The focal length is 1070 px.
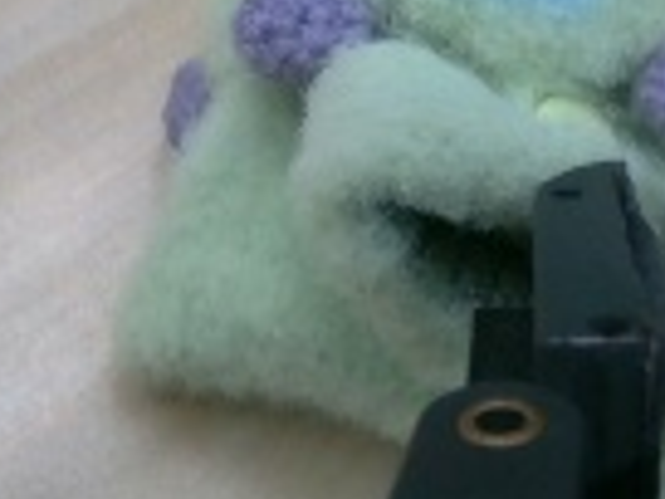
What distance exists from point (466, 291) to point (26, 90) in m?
0.079

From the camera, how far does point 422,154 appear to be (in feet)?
0.308

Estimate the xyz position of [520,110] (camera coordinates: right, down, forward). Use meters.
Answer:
(0.018, -0.013, 0.099)

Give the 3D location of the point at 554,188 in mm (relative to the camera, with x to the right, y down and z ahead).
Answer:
(19, -5, 91)

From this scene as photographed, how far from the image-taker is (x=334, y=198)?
9.5 centimetres

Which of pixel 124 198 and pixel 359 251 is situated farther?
pixel 124 198

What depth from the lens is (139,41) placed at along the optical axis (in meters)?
0.159

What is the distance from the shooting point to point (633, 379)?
71 millimetres

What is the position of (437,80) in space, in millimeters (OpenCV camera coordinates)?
(10, -16, 98)

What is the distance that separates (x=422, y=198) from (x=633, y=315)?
0.027 metres

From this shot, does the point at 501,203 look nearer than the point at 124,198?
Yes

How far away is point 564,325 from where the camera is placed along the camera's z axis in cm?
7.2

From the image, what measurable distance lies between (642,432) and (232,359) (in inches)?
2.30

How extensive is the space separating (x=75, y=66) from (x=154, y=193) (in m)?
0.022

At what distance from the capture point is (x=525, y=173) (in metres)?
0.093

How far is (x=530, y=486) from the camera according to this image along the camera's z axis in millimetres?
60

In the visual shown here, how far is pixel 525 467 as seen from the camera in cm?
6.2

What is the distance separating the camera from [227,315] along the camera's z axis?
111mm

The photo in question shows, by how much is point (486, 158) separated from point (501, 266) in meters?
0.011
